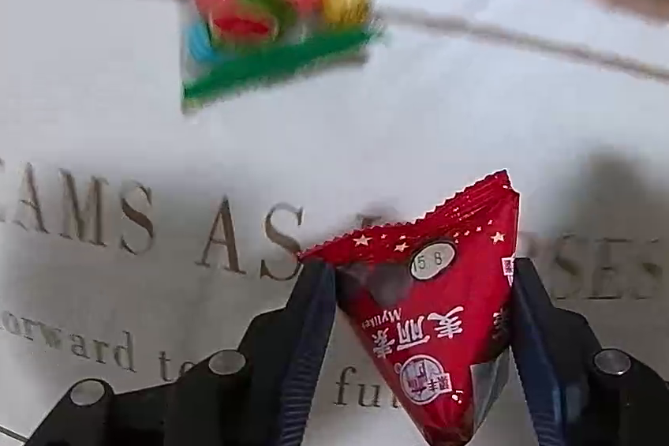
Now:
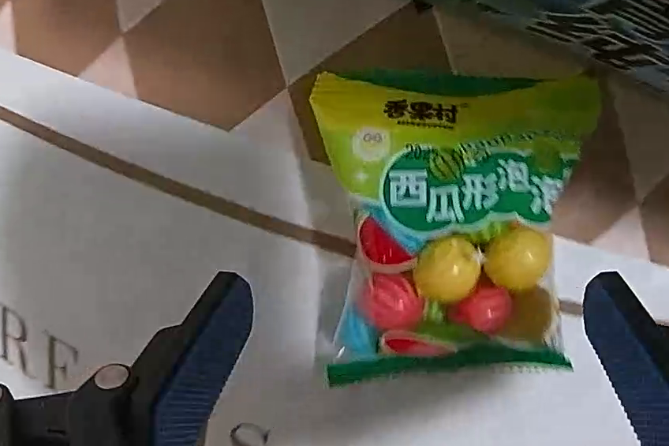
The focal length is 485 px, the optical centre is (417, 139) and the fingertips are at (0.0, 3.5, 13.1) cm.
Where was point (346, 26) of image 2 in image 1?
out of view
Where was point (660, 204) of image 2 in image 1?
out of view
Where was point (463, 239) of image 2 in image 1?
out of view
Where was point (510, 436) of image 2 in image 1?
[365, 161]
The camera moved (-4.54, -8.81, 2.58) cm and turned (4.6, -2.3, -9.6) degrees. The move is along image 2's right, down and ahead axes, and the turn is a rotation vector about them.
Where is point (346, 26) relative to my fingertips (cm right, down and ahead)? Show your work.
Same point in image 1: out of view, so can't triangulate
Estimated depth ≈ 15.2 cm
Right of the camera = (x - centre x) × depth / focal length = (346 - 417) × 15.2 / 485 = -2.2 cm
Down from the camera = (y - centre y) × depth / focal length = (26 - 139) × 15.2 / 485 = -3.5 cm
Offset = (right, down, depth) - fingertips = (-2.2, -3.5, 15.2) - (0.0, 3.5, 13.1) = (-2.2, -7.0, 2.1) cm
Would closing now pinch that exact spot? no
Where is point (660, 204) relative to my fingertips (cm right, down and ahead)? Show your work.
Same point in image 1: out of view, so can't triangulate
Estimated depth ≈ 15.9 cm
Right of the camera ≈ 8.8 cm
Down from the camera ≈ 2.4 cm
Offset = (right, down, depth) - fingertips = (8.8, 2.4, 15.9) - (0.0, 3.5, 13.1) = (8.8, -1.1, 2.8) cm
Would closing now pinch that exact spot? no
